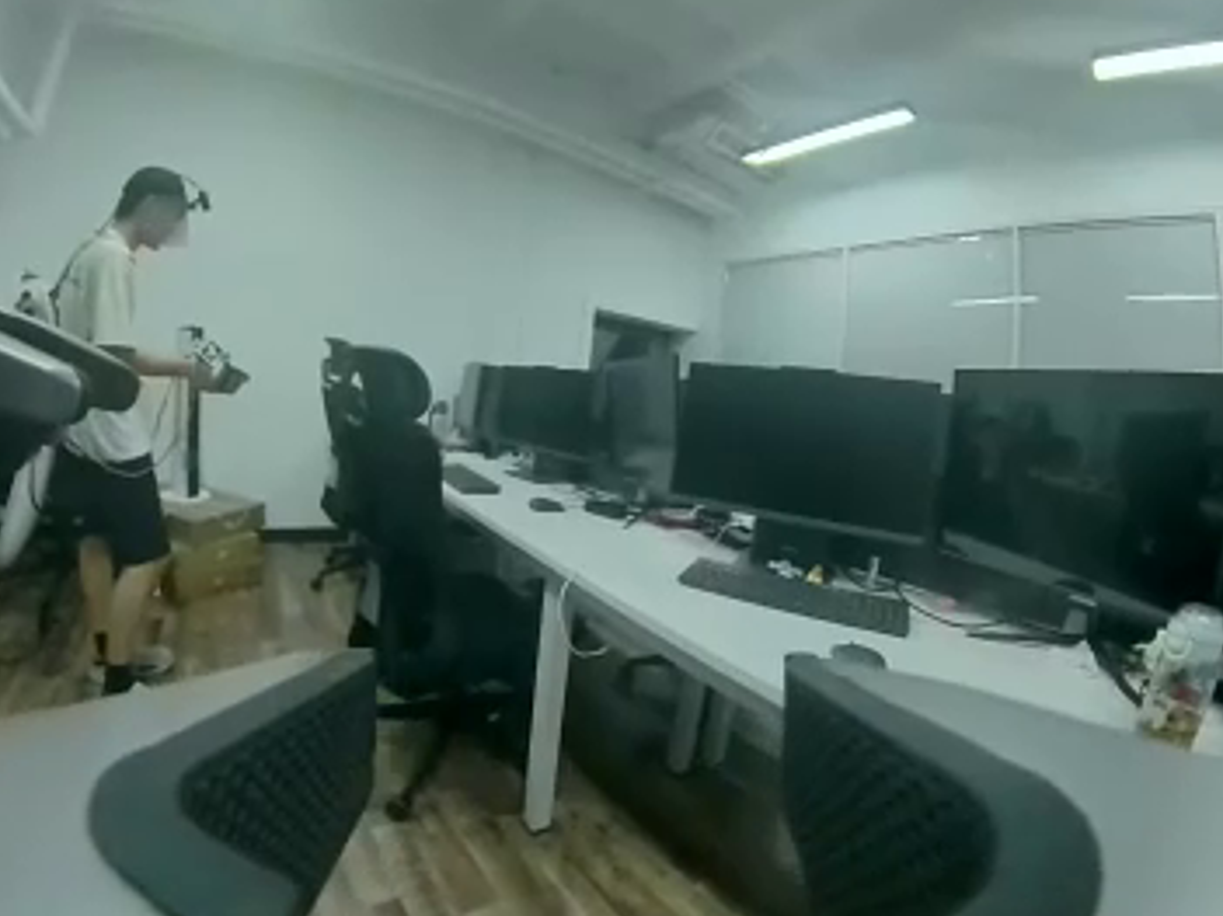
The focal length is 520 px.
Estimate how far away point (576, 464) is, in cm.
192.0
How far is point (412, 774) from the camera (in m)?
1.216
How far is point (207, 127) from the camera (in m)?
2.422
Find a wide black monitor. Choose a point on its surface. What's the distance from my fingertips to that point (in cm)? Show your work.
Where the fingertips would meet: pixel (543, 648), depth ≈ 10.7 cm
Wide black monitor: pixel (785, 444), depth ≈ 106.4 cm
Forward = object depth - fingertip depth = 106.4 - 10.7 = 95.7 cm
Right of the fingertips ≈ 44.9 cm
Down from the fingertips ≈ 3.8 cm
Distance = √(forward² + right² + down²) = √(95.7² + 44.9² + 3.8²) = 105.8 cm
